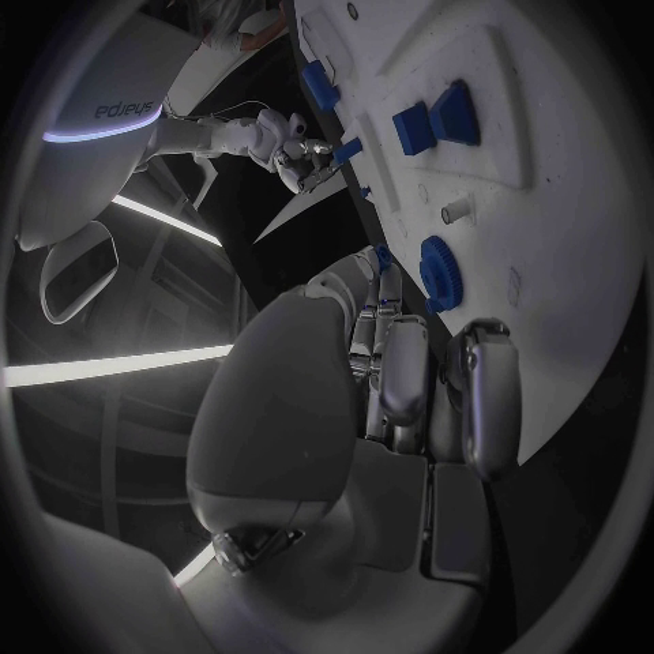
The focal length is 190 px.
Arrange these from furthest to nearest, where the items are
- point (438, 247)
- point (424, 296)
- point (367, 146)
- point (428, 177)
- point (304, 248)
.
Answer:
point (304, 248) → point (424, 296) → point (367, 146) → point (438, 247) → point (428, 177)

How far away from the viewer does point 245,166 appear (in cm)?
102.8

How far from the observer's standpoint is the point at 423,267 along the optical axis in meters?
0.163

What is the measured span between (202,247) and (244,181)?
5.590 ft

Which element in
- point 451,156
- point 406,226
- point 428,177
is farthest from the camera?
point 406,226

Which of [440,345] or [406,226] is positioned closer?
[406,226]

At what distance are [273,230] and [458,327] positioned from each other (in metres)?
1.385

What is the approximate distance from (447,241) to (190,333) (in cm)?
261.7

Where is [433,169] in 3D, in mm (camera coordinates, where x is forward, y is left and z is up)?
(91, -69, 83)

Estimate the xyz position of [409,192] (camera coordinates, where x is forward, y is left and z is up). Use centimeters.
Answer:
(16.0, -8.4, 11.4)

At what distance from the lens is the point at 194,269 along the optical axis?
2.111 m

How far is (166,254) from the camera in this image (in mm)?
1673

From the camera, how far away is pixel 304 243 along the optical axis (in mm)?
1329

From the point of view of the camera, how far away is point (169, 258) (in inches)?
67.66

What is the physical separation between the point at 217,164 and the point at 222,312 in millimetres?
1902

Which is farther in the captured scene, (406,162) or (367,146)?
(367,146)

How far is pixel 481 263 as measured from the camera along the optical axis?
0.310 feet

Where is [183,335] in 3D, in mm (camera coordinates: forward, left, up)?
(1858, 1781, -61)

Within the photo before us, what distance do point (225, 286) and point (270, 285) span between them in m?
1.720

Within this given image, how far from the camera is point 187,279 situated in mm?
1991

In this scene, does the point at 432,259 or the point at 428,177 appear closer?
the point at 428,177

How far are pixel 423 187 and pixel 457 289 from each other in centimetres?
7.7

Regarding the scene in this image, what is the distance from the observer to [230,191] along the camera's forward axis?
1.114 m
